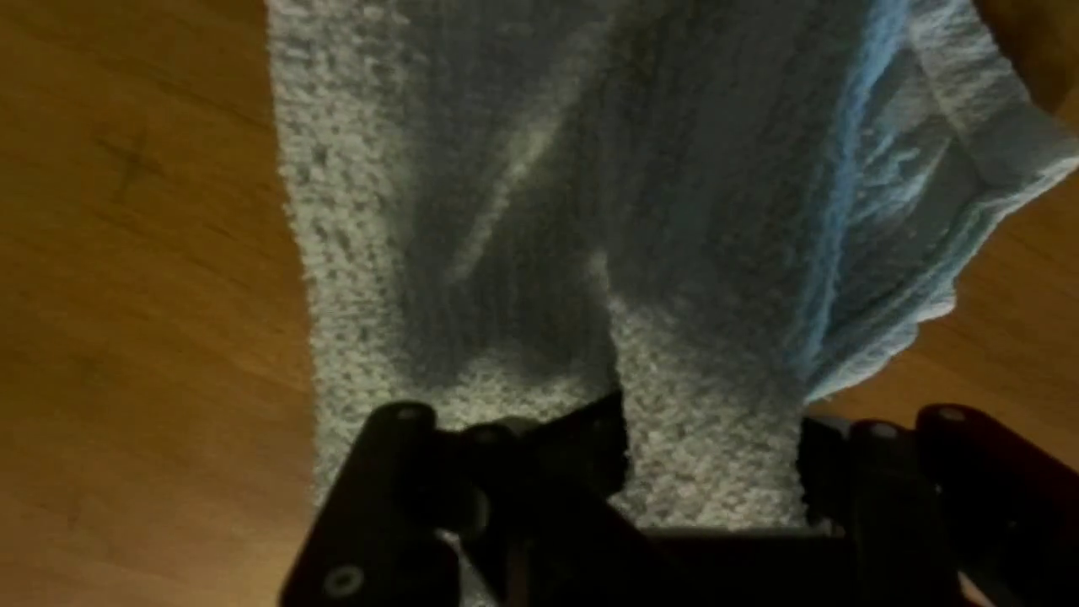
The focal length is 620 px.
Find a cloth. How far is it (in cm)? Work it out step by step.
Location: (657, 196)
Edges: (303, 264), (963, 264)
Apparent size = 963 - 303 = 660 px
Real size ≈ 15.2 cm
Distance = focal length * real size / apparent size = 620 * 15.2 / 660 = 14.3 cm
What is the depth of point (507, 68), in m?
0.128
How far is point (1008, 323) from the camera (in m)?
0.163
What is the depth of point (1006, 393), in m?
0.173
